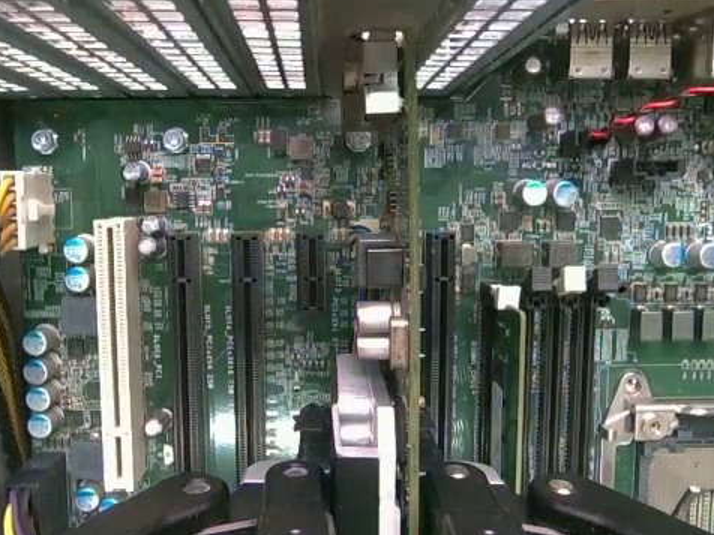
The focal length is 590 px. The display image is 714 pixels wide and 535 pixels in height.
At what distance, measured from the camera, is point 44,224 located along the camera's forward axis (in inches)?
6.99

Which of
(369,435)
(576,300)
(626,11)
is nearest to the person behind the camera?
(369,435)

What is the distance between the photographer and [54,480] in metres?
0.186

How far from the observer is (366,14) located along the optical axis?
104 millimetres

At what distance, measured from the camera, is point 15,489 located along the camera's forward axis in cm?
17.3

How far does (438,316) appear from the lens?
0.191m

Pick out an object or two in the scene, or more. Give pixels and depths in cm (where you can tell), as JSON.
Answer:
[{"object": "gpu", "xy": [413, 301]}, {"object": "motherboard", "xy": [257, 173], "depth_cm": 18.9}]

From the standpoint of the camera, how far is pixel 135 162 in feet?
0.579

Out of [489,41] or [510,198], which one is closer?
[489,41]

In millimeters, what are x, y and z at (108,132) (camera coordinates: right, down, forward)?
(-80, -43, 184)

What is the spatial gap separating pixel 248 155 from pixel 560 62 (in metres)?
0.101

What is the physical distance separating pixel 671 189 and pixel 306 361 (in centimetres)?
13.4

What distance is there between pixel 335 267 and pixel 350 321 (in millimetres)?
19

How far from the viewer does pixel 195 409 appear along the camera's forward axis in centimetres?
19.3

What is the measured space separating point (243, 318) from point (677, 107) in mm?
157

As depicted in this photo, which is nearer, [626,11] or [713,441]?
[626,11]

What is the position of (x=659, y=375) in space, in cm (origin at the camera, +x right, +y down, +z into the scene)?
(10.3, 3.7, 20.6)

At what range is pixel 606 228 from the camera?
0.651ft
